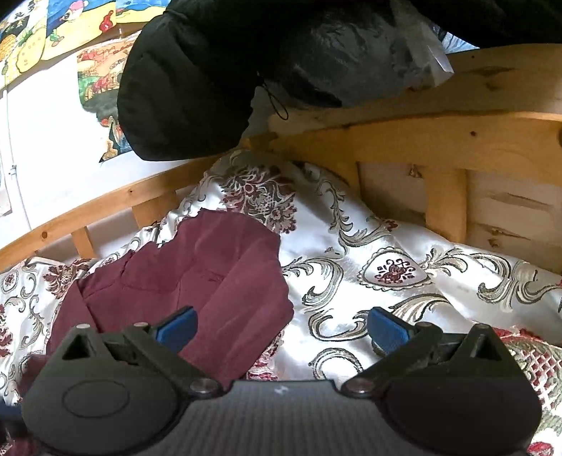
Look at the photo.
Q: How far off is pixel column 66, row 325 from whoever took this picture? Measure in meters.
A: 0.310 m
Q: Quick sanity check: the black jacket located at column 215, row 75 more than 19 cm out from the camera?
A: yes
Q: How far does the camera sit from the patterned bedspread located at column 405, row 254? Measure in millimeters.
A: 233 mm
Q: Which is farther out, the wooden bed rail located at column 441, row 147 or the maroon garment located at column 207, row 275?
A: the maroon garment
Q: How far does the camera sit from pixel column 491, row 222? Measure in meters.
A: 0.212 m
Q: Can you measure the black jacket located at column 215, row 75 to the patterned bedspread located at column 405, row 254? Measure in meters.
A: 0.325 m
